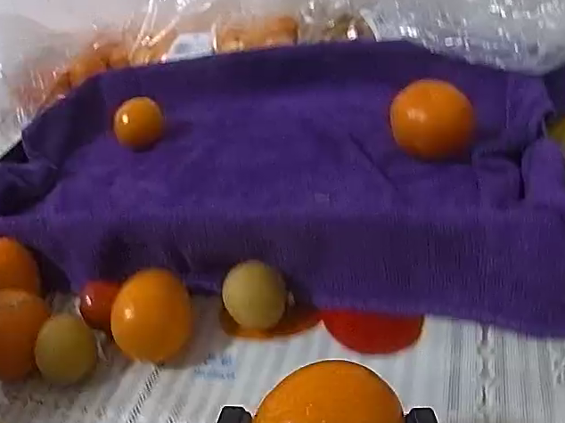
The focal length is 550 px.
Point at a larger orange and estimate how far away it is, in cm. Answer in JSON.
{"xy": [150, 322], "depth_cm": 19.3}
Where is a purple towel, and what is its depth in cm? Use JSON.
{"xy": [274, 161], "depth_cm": 30.0}
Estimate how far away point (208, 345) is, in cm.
21.1
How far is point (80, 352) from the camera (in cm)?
19.7
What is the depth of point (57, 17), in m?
0.552
